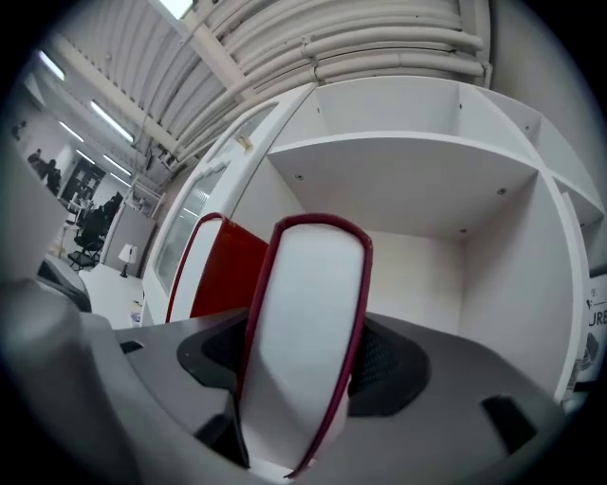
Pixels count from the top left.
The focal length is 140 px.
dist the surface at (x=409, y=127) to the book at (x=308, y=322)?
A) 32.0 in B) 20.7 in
B)
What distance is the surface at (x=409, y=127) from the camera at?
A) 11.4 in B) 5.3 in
A)
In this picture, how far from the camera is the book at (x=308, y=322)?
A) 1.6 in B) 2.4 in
B)
